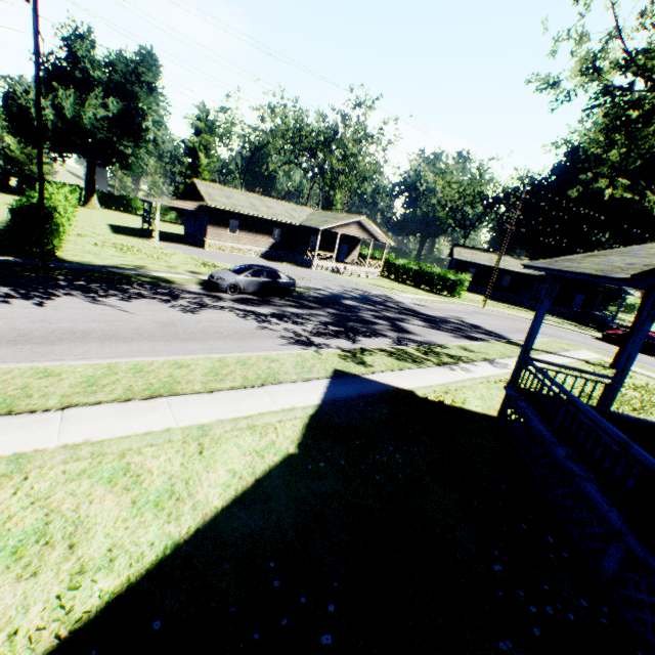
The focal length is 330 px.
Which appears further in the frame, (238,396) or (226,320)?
(226,320)

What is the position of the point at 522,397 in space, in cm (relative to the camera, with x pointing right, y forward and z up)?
(519, 872, -187)

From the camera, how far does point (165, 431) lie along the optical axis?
20.1 ft

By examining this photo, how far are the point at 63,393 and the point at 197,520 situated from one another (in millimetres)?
4193

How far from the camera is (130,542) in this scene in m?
4.16

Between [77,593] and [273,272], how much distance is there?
16359 mm

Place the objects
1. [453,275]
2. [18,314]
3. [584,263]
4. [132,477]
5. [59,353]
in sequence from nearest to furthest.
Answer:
[132,477] < [584,263] < [59,353] < [18,314] < [453,275]

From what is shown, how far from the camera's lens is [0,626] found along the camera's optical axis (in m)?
3.15

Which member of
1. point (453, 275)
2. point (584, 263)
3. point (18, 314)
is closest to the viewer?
point (584, 263)

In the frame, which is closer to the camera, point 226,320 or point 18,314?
point 18,314

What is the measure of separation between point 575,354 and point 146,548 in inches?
965

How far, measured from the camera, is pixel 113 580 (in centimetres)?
372

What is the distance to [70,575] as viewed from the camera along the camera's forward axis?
12.1 ft

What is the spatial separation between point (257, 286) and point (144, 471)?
541 inches

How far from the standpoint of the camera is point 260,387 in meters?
8.46

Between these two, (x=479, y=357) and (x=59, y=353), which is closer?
(x=59, y=353)

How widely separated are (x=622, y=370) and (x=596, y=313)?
123 ft

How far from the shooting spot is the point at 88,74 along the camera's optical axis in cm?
4650

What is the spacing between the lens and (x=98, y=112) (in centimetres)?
4562

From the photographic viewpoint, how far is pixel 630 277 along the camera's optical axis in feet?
16.5

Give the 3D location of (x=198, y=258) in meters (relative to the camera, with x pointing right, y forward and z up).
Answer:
(-10.82, 27.38, 5.77)

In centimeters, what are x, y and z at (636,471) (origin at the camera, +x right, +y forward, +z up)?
(462, 491, -215)

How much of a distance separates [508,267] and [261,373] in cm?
4852
